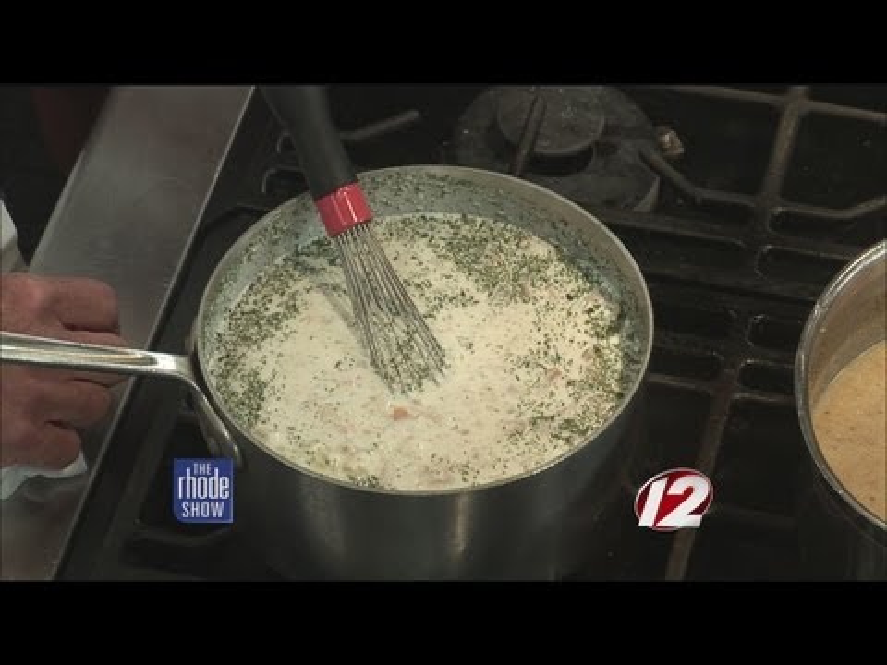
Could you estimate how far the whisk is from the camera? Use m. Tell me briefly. That's 1.23 m.
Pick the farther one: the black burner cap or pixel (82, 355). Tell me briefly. The black burner cap lies farther out.
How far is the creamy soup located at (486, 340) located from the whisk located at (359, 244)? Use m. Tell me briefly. roughly 0.10 m
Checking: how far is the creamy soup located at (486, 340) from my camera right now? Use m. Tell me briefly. It's 1.28 m away.
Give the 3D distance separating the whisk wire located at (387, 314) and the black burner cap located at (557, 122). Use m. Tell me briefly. approx 0.22 m
